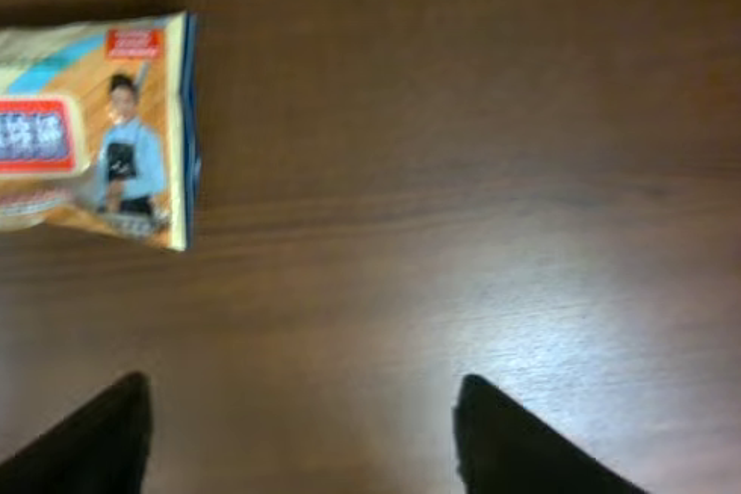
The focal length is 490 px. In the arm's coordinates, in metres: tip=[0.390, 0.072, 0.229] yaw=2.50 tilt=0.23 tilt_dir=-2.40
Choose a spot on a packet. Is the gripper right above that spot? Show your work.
Packet: pixel (11, 132)
Going straight down, the gripper lands at: (288, 199)
Offset right in the picture ≈ -0.156 m
Offset up in the picture ≈ 0.046 m
Picture right, in the arm's axes = (cos(yaw), sin(yaw)) = (cos(2.50), sin(2.50)) = (-0.801, 0.598)
Picture up, in the arm's axes = (-sin(yaw), cos(yaw)) = (-0.598, -0.801)
Move = offset right × picture right + offset up × picture up = -0.156 × (-0.801, 0.598) + 0.046 × (-0.598, -0.801) = (0.097, -0.130) m
Goal = tip + move = (0.390, 0.072) + (0.097, -0.130) = (0.487, -0.058) m
Distance to move = √(0.097² + (-0.130)²) = 0.162 m
Lined up (within 0.02 m)? 0.162 ≥ 0.02, so no
